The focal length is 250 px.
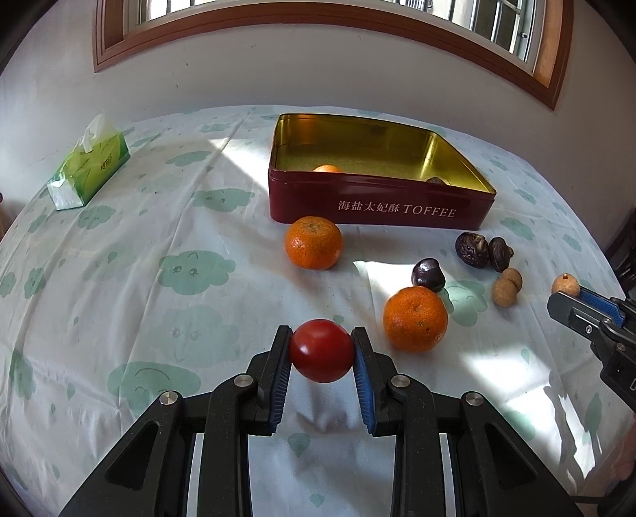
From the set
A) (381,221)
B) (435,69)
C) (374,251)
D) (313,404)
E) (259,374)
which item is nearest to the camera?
(259,374)

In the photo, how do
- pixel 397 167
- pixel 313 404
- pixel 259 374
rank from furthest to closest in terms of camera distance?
pixel 397 167, pixel 313 404, pixel 259 374

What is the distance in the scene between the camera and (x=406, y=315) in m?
0.135

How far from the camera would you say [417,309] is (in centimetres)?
13.5

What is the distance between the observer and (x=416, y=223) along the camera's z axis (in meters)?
0.231

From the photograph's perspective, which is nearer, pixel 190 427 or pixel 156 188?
pixel 190 427

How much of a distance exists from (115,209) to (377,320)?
30.9 cm

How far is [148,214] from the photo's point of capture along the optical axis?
21.9cm

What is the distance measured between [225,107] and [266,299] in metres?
0.501

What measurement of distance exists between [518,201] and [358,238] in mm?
335

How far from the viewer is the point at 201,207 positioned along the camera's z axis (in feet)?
0.742

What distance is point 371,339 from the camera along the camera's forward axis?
153mm

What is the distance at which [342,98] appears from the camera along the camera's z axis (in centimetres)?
57.2

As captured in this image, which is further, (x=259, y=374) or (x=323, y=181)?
(x=323, y=181)

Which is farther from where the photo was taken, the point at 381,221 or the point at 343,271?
the point at 381,221

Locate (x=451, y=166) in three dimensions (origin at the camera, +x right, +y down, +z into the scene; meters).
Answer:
(0.184, -0.129, 0.296)

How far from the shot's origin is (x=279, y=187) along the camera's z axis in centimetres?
19.4

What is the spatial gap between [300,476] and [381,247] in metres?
0.181

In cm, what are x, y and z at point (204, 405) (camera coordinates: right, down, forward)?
(-3.8, 4.8, 6.6)

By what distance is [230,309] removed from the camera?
6.28 inches

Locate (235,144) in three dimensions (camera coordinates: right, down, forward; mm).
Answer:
(-124, -172, 334)

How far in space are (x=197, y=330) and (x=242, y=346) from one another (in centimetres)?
3.4

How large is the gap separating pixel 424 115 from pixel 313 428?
76.0cm
